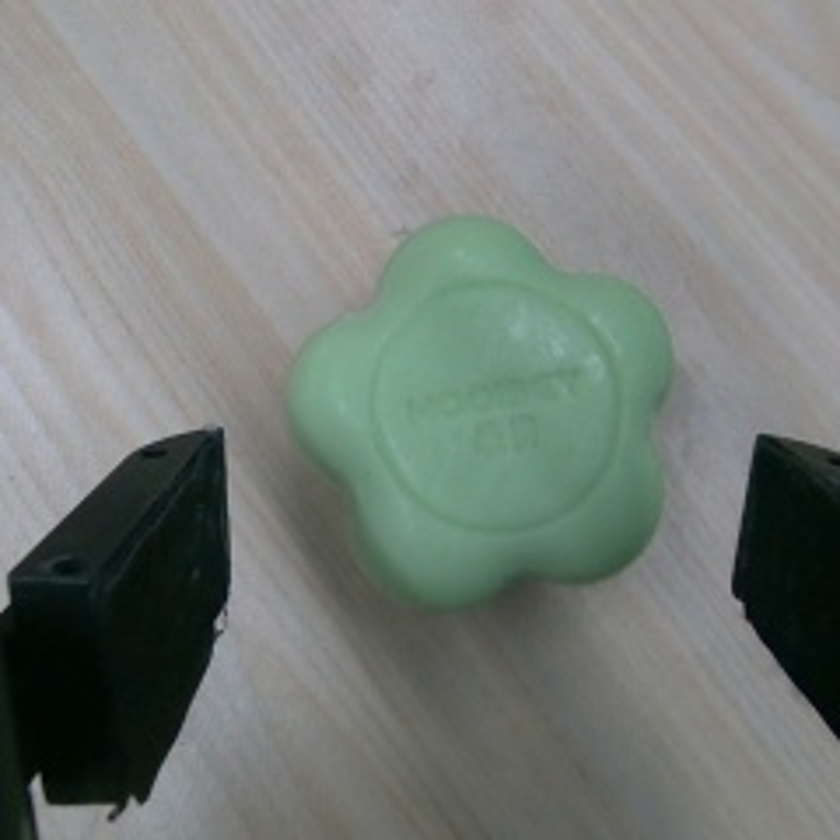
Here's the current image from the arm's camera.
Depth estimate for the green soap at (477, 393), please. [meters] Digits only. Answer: 0.117
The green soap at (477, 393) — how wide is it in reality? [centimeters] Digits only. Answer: 6.0
